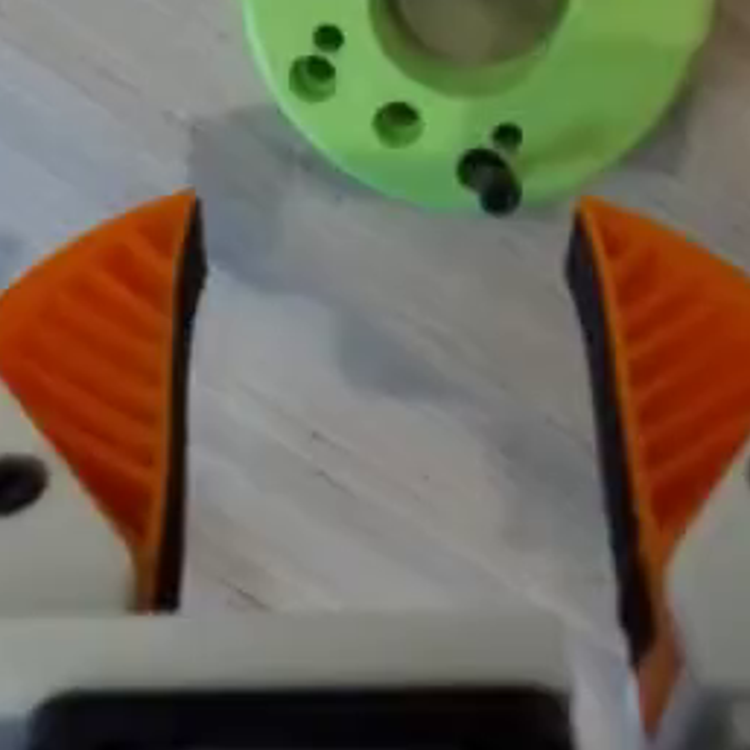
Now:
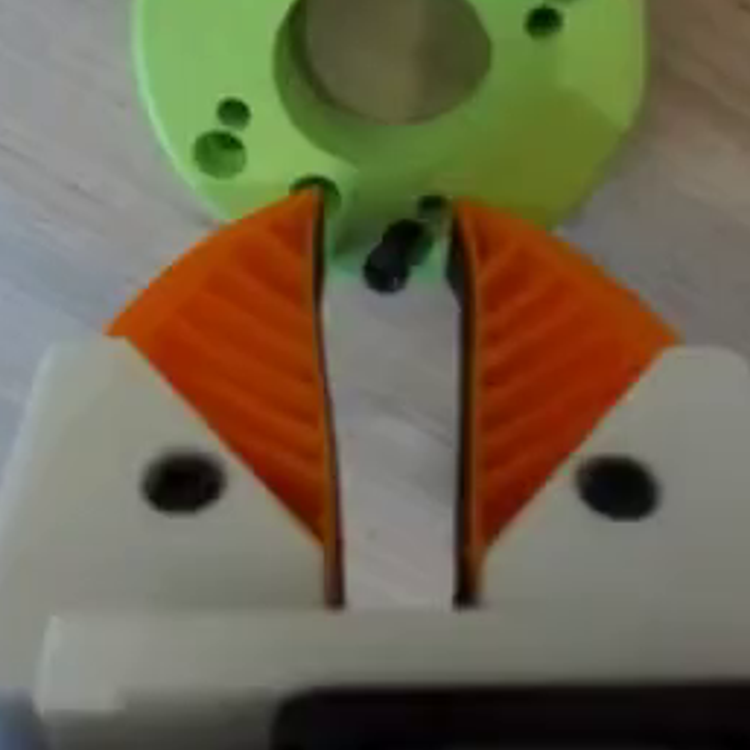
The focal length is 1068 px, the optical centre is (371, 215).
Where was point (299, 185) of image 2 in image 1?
[384, 110]
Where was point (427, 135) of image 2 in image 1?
[503, 71]
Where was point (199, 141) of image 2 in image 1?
[294, 65]
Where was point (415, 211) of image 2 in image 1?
[491, 141]
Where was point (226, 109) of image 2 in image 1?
[321, 34]
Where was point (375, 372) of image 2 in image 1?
[438, 308]
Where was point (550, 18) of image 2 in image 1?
out of view
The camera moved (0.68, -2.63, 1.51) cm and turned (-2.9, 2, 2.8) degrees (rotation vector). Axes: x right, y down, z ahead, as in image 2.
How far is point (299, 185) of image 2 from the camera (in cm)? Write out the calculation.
In image 1: (384, 110)
Lens distortion: small
With the camera's turn undone = (384, 110) rotated by (2.9, -2, -2.8) degrees = (340, 55)
Shift in y = 55 - 185 = -130 px
Pixels from centre = 55 - 215 = -160 px
Depth = (focal length * move down - pixels from centre * move ahead) / shift = (1068 * (-2.63) - (-160) * 1.51) / (-130) = (-2808.84 - (-241.6)) / (-130) = -2567.24 / (-130) = 19.7 cm
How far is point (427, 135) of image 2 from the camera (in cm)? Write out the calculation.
In image 1: (503, 71)
Lens distortion: small
With the camera's turn undone = (503, 71) rotated by (2.9, -2, -2.8) degrees = (458, 11)
Shift in y = 11 - 135 = -124 px
Pixels from centre = 11 - 215 = -204 px
Depth = (focal length * move down - pixels from centre * move ahead) / shift = (1068 * (-2.63) - (-204) * 1.51) / (-124) = (-2808.84 - (-308.04)) / (-124) = -2500.8 / (-124) = 20.2 cm
